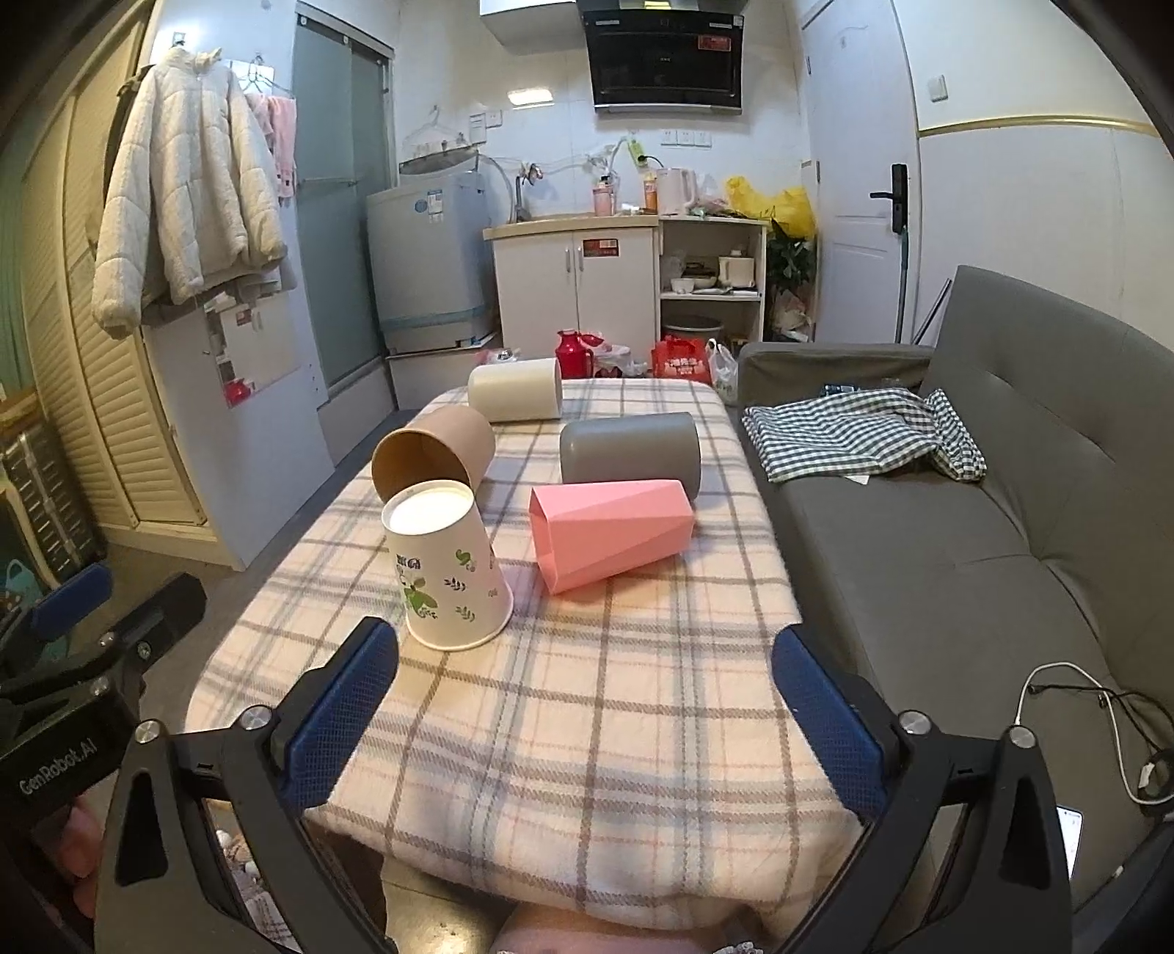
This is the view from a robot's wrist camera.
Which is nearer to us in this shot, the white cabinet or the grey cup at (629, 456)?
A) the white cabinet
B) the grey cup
B
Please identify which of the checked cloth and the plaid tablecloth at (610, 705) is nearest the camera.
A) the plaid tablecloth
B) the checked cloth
A
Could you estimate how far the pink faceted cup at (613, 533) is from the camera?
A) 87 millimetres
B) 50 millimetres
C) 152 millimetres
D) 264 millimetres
D
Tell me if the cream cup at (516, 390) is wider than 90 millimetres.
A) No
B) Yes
A
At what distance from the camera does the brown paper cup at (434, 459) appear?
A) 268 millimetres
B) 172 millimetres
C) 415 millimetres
C
